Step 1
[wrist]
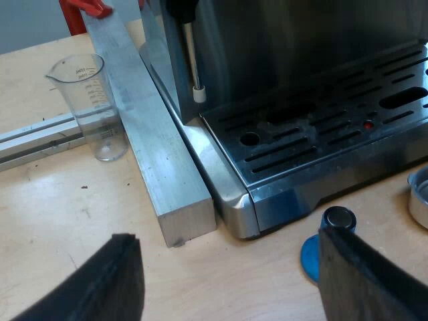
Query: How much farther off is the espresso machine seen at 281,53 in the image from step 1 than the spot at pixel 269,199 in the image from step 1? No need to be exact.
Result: My estimate is 65 millimetres.
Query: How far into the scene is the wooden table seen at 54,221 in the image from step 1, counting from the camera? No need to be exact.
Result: Looks like 422 millimetres.
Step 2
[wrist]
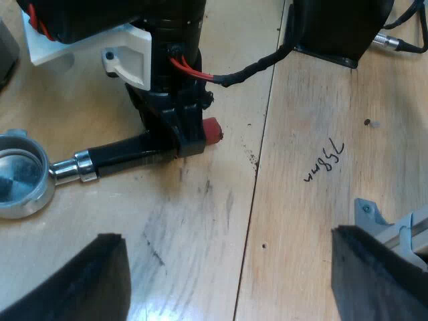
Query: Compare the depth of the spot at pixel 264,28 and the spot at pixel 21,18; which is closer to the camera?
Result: The spot at pixel 21,18, by the look of it.
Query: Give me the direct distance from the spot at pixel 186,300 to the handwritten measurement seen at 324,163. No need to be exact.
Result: It comes to 195 millimetres.
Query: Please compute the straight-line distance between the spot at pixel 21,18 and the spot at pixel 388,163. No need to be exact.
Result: Best guess: 410 millimetres.
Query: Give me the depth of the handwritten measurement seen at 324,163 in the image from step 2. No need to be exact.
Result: Depth: 410 millimetres.
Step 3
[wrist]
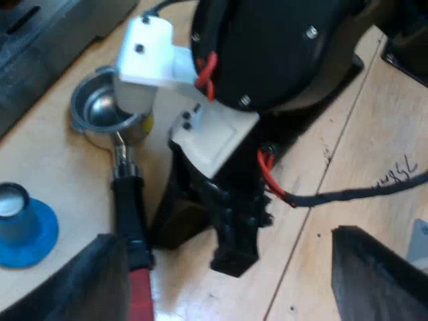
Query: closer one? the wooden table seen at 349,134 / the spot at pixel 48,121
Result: The spot at pixel 48,121 is nearer the lens.
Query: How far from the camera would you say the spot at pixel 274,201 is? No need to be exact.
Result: Approximately 365 millimetres.
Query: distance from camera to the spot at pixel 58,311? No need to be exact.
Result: Around 77 millimetres.
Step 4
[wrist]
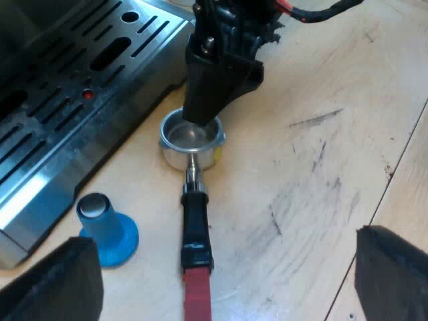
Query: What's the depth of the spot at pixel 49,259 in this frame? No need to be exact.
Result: Roughly 100 millimetres.
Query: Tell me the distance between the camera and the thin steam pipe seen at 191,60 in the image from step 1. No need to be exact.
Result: It's roughly 375 millimetres from the lens.
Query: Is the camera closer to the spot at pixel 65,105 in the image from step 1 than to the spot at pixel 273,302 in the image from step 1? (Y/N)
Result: N
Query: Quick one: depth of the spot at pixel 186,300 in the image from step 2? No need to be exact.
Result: I'd say 316 millimetres.
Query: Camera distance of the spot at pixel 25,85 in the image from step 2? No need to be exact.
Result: Approximately 382 millimetres.
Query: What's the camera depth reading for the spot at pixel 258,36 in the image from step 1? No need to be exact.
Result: 393 millimetres.
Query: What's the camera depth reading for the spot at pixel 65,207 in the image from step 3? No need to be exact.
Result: About 311 millimetres.
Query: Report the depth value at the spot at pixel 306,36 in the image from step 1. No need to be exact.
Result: I'd estimate 415 millimetres.
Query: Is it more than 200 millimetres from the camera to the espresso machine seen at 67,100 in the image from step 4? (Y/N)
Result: Y
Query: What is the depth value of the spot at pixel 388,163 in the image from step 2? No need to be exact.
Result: 429 millimetres, roughly.
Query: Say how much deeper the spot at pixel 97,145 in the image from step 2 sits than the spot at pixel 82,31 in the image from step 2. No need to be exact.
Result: 146 millimetres farther.
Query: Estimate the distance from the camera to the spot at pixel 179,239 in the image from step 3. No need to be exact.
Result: 303 millimetres from the camera.
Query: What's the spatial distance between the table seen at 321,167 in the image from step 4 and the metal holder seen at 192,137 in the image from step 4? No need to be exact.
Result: ~133 millimetres
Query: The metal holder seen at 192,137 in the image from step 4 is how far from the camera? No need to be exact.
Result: Around 408 millimetres.
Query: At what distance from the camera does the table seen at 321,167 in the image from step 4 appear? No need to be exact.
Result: It's roughly 411 millimetres from the lens.
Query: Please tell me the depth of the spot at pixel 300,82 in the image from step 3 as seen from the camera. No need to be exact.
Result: Maybe 162 millimetres.
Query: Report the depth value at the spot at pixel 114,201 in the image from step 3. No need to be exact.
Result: I'd say 306 millimetres.
